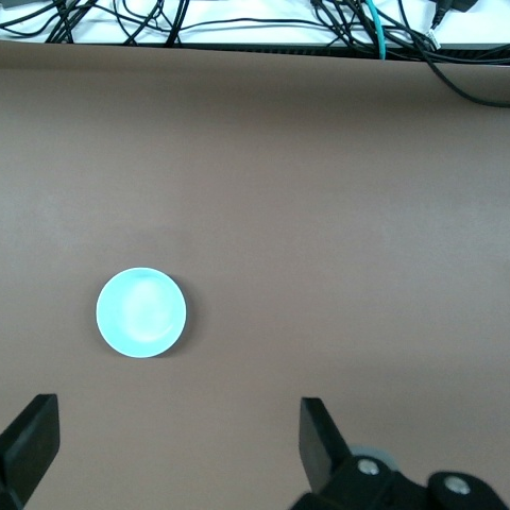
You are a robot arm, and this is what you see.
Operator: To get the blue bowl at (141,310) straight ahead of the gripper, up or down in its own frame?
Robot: Down
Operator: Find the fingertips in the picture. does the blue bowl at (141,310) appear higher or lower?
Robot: Higher
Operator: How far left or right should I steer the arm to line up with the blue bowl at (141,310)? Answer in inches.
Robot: 3.2 in left
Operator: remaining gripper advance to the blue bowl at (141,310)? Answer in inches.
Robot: Approximately 16.4 in
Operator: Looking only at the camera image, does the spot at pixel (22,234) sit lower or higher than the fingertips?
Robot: Higher
